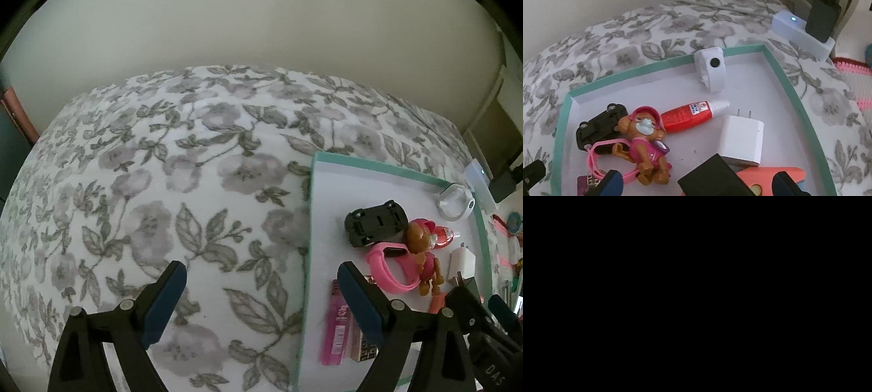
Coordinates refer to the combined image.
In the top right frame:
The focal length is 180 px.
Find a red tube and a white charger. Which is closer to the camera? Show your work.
Red tube: at (690, 113), depth ≈ 18.1 cm
White charger: at (741, 141), depth ≈ 15.4 cm
Compare the depths: 15.4 < 18.1
Answer: white charger
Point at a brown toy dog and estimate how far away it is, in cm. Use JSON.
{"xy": [649, 144], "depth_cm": 16.0}
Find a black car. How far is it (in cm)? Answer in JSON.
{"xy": [599, 126], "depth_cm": 18.0}
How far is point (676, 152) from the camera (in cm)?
18.4
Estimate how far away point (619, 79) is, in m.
0.219
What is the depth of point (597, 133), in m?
0.177
